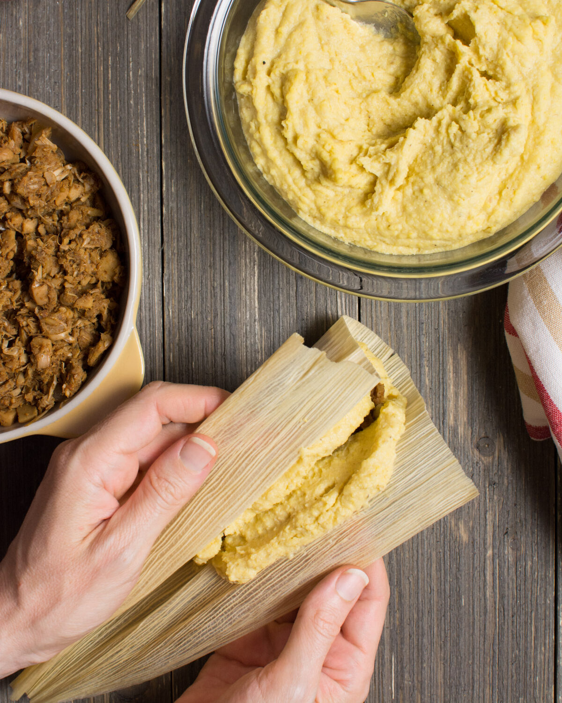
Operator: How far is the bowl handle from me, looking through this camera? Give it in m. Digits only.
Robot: 0.387
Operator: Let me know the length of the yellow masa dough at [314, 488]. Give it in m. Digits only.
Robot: 0.116
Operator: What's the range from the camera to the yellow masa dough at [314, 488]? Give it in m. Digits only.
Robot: 0.380
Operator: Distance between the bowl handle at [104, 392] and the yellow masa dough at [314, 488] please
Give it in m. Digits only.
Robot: 0.110
